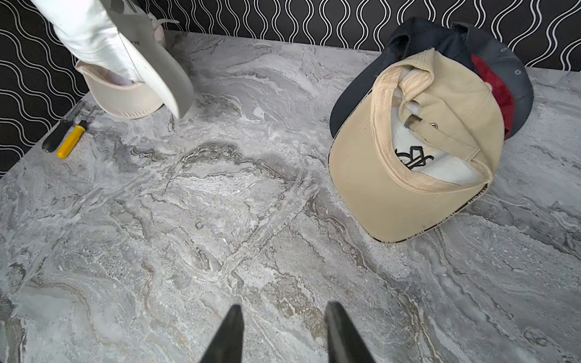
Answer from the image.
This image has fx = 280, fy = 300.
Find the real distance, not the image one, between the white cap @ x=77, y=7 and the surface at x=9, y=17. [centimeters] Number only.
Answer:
38.2
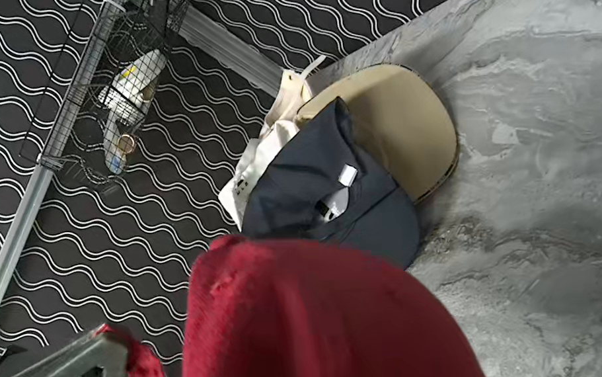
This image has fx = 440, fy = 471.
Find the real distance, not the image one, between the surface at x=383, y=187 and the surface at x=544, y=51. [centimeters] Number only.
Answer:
20.0
